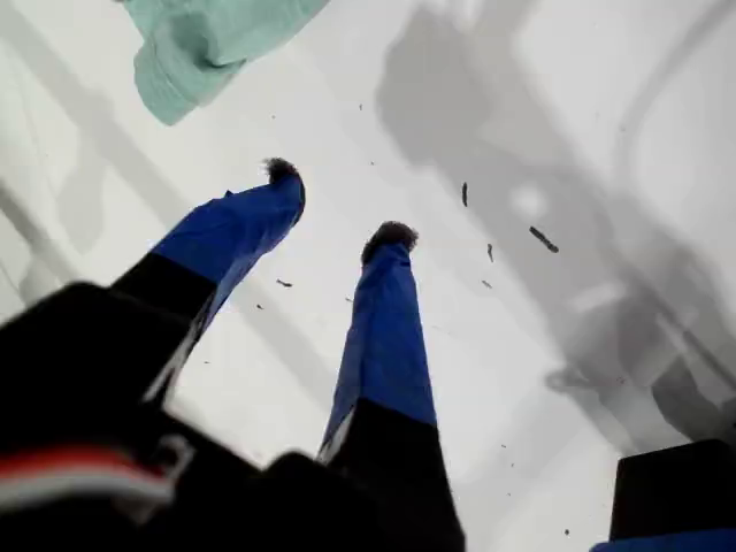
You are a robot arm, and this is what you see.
Quick one: depth of the point at (252,70)? In mm, please. Answer: 268
Is the point at (336,97) nearer the camera than the point at (499,490), or is it the reverse? Answer: point at (336,97)
Length of the straight line joining the point at (327,240) and the point at (252,70)? In mm, please. Answer: 89
Which of the point at (314,163) or the point at (293,373) is the shorter distance from the camera? Answer: point at (314,163)
Check if the point at (327,240) is closer to camera than the point at (692,171). Return a boolean. Answer: false
distance from the point at (336,97) to the point at (293,373)? In mm, please. Answer: 175
Measure the straight-line distance from the point at (499,490) to the point at (314,163). In mm, please. Answer: 199
